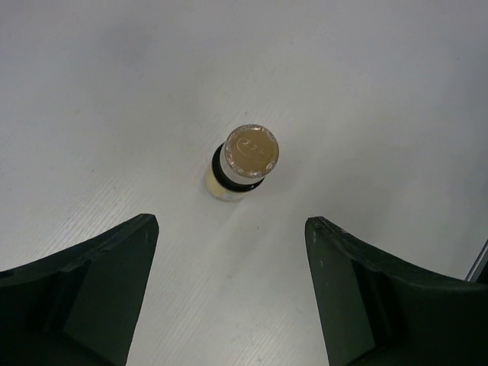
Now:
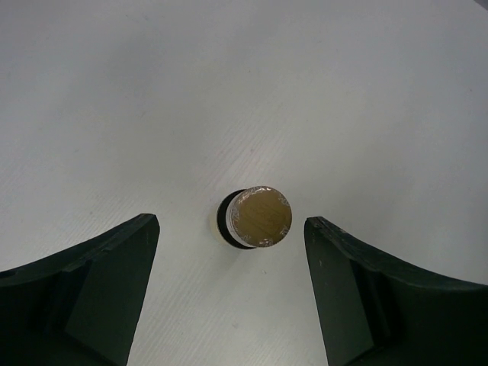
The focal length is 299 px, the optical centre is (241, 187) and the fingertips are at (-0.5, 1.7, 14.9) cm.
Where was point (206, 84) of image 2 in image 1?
[201, 49]
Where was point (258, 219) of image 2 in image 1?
[249, 153]
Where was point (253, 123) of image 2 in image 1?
[247, 87]
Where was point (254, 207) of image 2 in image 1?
[245, 142]
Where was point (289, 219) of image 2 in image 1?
[276, 155]
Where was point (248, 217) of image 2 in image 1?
[239, 152]
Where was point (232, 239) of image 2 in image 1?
[226, 180]
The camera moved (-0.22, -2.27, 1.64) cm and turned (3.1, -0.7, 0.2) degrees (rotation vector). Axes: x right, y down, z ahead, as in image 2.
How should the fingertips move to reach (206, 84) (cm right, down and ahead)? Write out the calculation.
Match in image 1: (201, 49)
Lens distortion: small
Without the rotation = (201, 49) rotated by (-3.1, 0.7, -0.2) degrees = (205, 68)
Shift in y = 68 - 84 = -16 px
Pixels from centre = 68 - 187 = -119 px
Depth = (focal length * move down - pixels from centre * move ahead) / shift = (299 * (-2.27) - (-119) * 1.64) / (-16) = (-678.73 - (-195.16)) / (-16) = -483.57 / (-16) = 30.2 cm
Right of the camera = (x - centre x) * depth / focal length = (206 - 241) * 30.2 / 299 = -3.5 cm
Down from the camera = (y - centre y) * depth / focal length = (84 - 187) * 30.2 / 299 = -10.4 cm
Offset = (right, down, depth) - fingertips = (-3.5, -10.4, 30.2) - (-0.5, 1.7, 14.9) = (-3.0, -12.1, 15.3) cm
Between the fingers? no
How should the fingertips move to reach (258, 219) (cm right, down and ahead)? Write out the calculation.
Match in image 1: (249, 153)
Lens distortion: small
Without the rotation = (249, 153) rotated by (-3.1, 0.7, -0.2) degrees = (253, 169)
Shift in y = 169 - 219 = -50 px
Pixels from centre = 169 - 187 = -18 px
Depth = (focal length * move down - pixels from centre * move ahead) / shift = (299 * (-2.27) - (-18) * 1.64) / (-50) = (-678.73 - (-29.52)) / (-50) = -649.21 / (-50) = 13.0 cm
Right of the camera = (x - centre x) * depth / focal length = (258 - 241) * 13.0 / 299 = 0.7 cm
Down from the camera = (y - centre y) * depth / focal length = (219 - 187) * 13.0 / 299 = 1.4 cm
Offset = (right, down, depth) - fingertips = (0.7, 1.4, 13.0) - (-0.5, 1.7, 14.9) = (1.2, -0.3, -1.9) cm
Between the fingers? maybe
